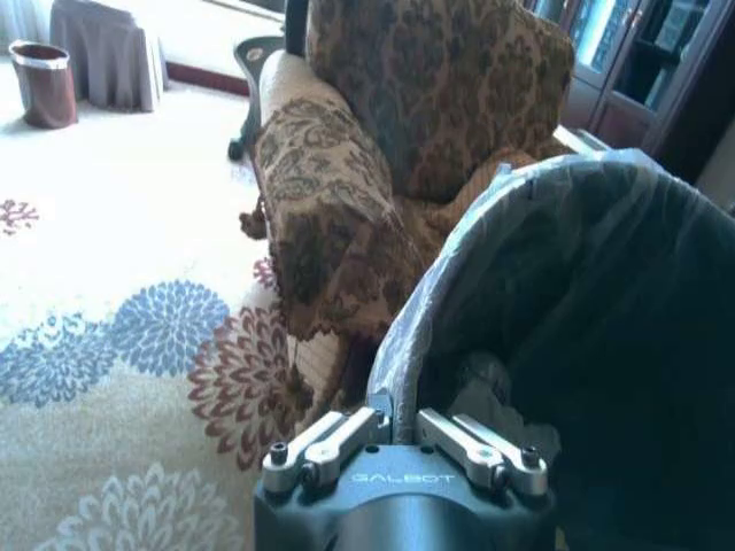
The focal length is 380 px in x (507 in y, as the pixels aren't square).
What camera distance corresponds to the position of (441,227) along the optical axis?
46.34 inches

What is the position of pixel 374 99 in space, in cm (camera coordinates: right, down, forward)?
(0.4, -39.2, 107.8)

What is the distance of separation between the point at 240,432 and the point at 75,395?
0.459 meters

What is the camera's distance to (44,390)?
99.7 cm

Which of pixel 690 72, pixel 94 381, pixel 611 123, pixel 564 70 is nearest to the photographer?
pixel 94 381

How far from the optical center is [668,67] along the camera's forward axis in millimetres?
1888

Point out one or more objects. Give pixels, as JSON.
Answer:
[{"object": "trash bin", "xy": [574, 344]}]

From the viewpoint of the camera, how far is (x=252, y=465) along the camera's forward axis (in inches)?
41.68

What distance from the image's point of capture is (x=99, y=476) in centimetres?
93.3

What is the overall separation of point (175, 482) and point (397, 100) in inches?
39.85

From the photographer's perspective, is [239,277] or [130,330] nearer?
[130,330]

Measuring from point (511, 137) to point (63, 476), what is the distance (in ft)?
4.944

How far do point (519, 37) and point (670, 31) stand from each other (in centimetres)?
135.1

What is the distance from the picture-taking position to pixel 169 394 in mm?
1130

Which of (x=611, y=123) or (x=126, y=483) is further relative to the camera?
(x=611, y=123)

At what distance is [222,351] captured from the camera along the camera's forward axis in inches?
49.90

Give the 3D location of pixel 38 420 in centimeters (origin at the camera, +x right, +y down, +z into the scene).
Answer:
(-86.4, 27.3, 95.0)

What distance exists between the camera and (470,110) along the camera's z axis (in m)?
1.219
